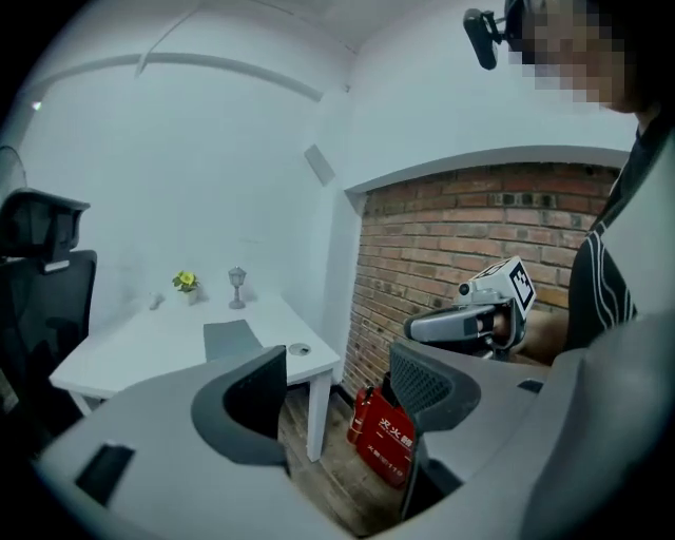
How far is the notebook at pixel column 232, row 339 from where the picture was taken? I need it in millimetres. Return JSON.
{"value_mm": 404}
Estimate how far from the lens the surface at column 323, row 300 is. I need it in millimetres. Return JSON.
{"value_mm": 883}
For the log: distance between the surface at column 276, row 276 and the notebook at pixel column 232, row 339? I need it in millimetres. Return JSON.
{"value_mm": 489}
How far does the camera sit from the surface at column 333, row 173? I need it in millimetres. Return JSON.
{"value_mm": 816}
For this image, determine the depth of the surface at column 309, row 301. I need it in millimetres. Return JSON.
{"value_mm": 984}
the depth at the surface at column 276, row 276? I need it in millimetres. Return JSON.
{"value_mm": 863}
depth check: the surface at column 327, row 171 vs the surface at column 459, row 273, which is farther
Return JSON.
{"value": "surface at column 327, row 171"}
